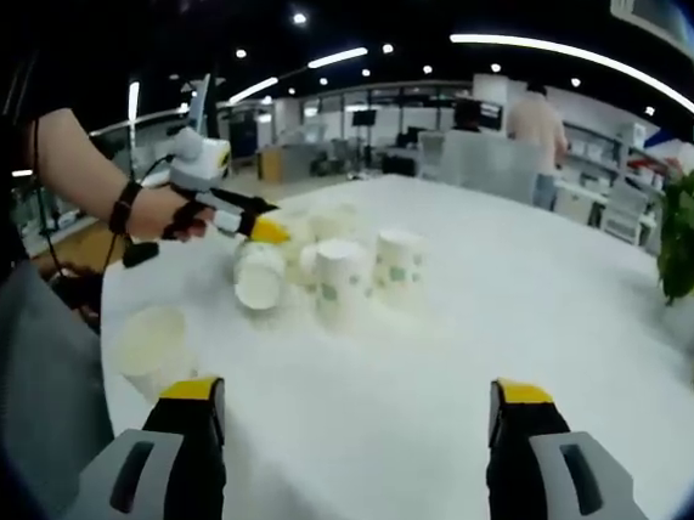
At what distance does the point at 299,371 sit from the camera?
0.219 m

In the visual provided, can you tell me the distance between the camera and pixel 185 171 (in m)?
0.257

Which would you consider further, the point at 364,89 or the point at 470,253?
the point at 364,89

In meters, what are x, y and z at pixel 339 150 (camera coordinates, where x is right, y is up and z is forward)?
(-0.160, 2.293, 5.048)

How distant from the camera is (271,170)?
193.85 inches

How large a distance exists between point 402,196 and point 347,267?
62.8 cm

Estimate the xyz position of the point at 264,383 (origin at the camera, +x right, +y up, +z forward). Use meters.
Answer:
(-0.075, -0.110, 0.205)

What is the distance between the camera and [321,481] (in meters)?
0.126

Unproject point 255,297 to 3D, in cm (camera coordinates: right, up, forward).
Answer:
(-9.7, -3.9, 26.2)

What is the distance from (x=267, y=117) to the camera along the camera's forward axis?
492.2 cm

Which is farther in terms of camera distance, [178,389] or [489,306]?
[489,306]

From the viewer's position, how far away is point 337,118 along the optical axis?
5.033m

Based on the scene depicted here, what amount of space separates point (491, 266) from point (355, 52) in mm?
4462

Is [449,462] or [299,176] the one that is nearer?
[449,462]

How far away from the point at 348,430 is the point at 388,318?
0.142m

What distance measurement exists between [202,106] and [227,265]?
1.424ft

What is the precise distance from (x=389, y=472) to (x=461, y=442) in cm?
6.0

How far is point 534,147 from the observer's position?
0.751 meters

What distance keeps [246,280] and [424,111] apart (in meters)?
5.660

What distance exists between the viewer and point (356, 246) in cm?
26.6

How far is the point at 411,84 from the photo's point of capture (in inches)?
175.05

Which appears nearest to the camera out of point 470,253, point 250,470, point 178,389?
point 178,389

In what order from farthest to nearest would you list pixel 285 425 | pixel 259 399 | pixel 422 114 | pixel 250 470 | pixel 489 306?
pixel 422 114, pixel 489 306, pixel 259 399, pixel 285 425, pixel 250 470
